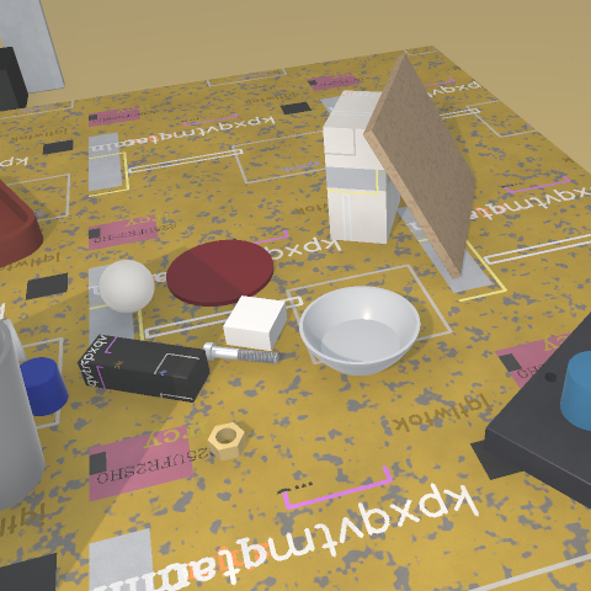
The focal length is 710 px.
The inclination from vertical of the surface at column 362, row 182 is 0°.
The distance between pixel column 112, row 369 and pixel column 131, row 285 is 7.8cm.
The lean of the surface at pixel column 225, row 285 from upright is 90°.
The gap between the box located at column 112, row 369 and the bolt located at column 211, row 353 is 0.9cm.
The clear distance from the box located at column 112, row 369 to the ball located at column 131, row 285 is 3.7cm.
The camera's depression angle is 37°.
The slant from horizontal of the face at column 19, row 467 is 83°.
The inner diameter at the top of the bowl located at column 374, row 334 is 7.6cm.
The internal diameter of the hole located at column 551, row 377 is 0.8cm.
